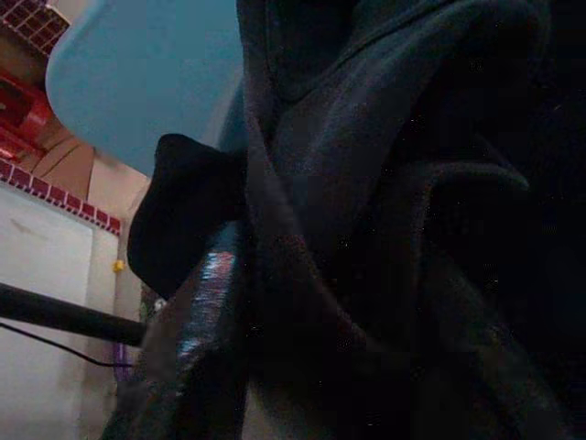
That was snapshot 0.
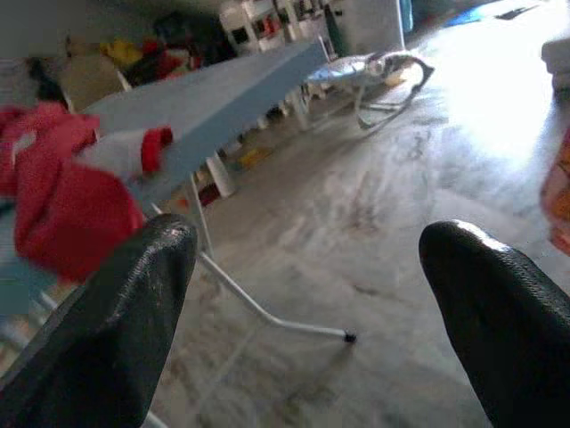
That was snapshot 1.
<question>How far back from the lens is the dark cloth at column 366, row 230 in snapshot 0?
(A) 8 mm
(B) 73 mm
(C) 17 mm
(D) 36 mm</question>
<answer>(B) 73 mm</answer>
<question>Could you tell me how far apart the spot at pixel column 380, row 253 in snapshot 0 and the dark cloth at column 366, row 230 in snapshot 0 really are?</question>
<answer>6 mm.</answer>
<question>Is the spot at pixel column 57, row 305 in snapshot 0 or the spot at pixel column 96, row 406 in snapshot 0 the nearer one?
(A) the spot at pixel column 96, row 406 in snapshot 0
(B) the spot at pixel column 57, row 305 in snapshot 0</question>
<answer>(B) the spot at pixel column 57, row 305 in snapshot 0</answer>
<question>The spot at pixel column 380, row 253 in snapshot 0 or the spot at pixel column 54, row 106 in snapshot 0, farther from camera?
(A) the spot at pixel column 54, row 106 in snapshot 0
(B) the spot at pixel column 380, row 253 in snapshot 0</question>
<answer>(A) the spot at pixel column 54, row 106 in snapshot 0</answer>
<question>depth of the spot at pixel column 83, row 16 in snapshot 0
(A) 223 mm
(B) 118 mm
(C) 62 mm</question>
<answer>(A) 223 mm</answer>
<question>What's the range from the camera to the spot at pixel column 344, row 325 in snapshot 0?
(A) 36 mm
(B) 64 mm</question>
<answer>(B) 64 mm</answer>
